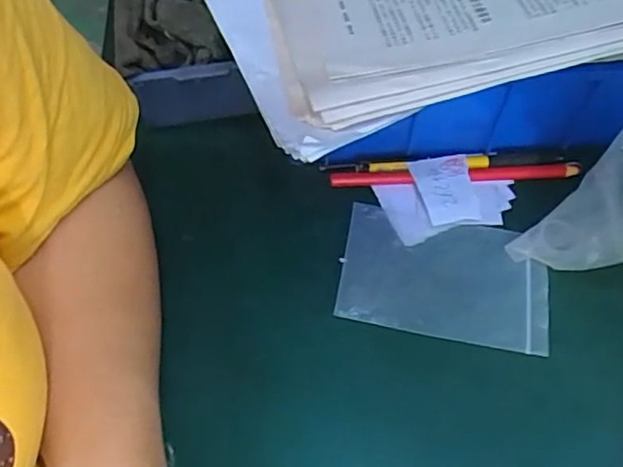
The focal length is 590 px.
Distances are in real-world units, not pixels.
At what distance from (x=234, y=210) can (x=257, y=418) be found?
134 millimetres

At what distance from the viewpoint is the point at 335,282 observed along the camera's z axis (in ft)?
1.177

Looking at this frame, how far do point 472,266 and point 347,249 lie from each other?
0.078 m

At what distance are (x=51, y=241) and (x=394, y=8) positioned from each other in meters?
0.218

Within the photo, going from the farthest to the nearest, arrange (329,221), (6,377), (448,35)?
(329,221), (448,35), (6,377)

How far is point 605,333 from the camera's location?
33.6 cm

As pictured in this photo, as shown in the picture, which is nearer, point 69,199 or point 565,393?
point 69,199

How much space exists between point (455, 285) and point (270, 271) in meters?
0.113

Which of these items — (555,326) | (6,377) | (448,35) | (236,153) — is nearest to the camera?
(6,377)

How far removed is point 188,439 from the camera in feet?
1.039

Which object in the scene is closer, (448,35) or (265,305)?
(448,35)

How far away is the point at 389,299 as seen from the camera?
349 millimetres

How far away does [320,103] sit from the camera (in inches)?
11.27

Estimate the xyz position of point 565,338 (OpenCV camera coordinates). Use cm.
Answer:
(14.6, 6.0, 33.7)

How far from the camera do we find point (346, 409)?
325 millimetres

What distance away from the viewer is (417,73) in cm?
29.0

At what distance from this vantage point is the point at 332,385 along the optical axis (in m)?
0.332

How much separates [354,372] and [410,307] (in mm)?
51

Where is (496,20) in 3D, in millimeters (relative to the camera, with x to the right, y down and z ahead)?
(97, -112, 308)

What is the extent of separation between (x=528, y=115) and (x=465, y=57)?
0.096m

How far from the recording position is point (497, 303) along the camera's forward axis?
0.351 meters

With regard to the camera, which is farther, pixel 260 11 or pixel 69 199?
pixel 260 11

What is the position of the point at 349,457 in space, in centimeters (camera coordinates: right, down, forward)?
(2.0, 11.8, 31.1)
